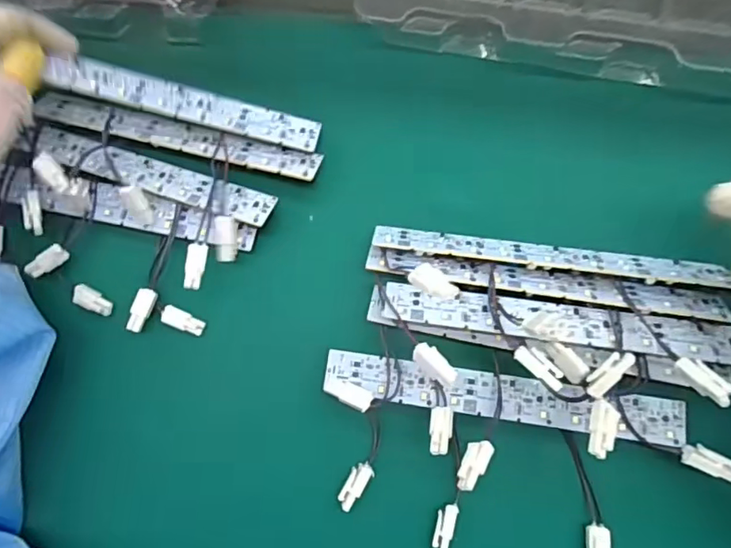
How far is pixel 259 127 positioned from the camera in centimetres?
32.7

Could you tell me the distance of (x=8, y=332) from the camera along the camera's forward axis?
0.27 m

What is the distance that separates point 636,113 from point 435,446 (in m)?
0.23

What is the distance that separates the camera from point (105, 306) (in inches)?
13.05

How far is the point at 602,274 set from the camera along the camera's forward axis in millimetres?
311

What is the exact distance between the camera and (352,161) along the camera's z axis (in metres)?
0.36

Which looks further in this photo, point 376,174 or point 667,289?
point 376,174

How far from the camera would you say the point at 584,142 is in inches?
13.73

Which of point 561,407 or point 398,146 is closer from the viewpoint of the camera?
point 561,407

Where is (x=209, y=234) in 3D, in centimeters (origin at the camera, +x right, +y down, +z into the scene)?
(-9.2, -2.4, 31.6)

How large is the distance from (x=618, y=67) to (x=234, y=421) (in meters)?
0.31

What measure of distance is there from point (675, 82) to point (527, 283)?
14.4 cm

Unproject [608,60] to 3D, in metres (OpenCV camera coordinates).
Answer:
(0.140, -0.124, 0.326)

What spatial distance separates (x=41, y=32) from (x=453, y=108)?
25.5cm

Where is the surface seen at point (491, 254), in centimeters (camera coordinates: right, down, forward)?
(7.0, -1.1, 31.1)

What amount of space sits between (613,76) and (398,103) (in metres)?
0.13

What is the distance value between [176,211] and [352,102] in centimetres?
13.2

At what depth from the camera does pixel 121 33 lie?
362mm

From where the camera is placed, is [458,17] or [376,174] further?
[376,174]

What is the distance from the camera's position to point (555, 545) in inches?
12.90

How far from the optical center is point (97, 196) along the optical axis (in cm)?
33.7
